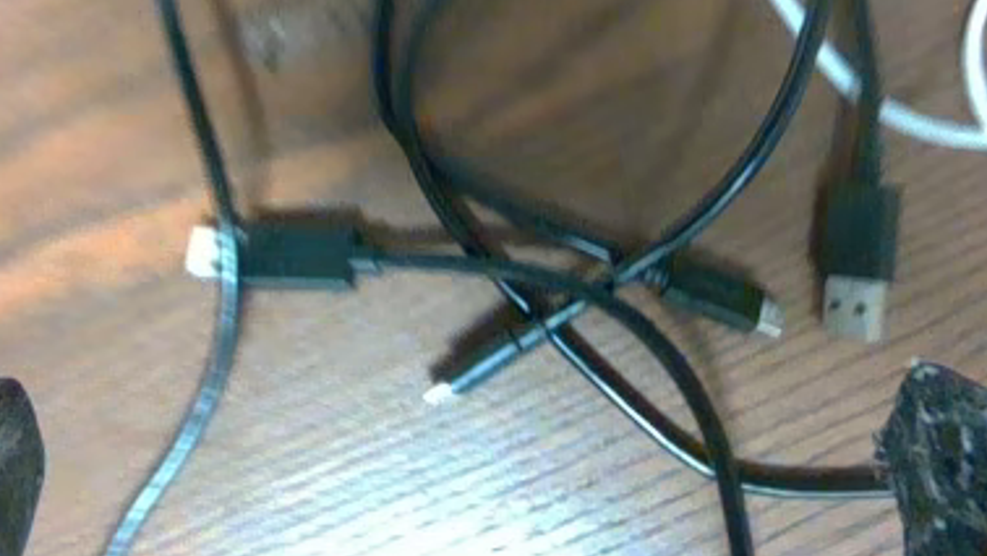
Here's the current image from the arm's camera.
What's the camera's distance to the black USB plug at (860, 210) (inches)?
Estimated at 7.1 in.
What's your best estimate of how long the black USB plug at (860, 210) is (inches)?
I make the black USB plug at (860, 210) about 1.3 in.
